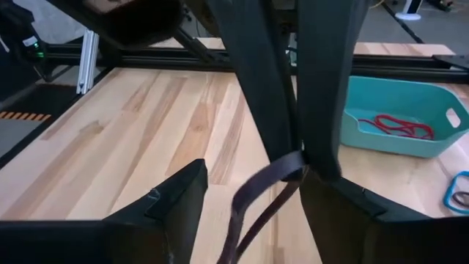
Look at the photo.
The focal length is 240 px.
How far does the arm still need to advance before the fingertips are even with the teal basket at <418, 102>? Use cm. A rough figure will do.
25 cm ahead.

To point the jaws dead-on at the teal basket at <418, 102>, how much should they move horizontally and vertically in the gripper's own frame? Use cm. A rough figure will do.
It's 26 cm right and 3 cm down.

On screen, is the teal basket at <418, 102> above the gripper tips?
Yes.

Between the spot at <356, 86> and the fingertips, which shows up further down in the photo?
In the photo, the fingertips appear further down.

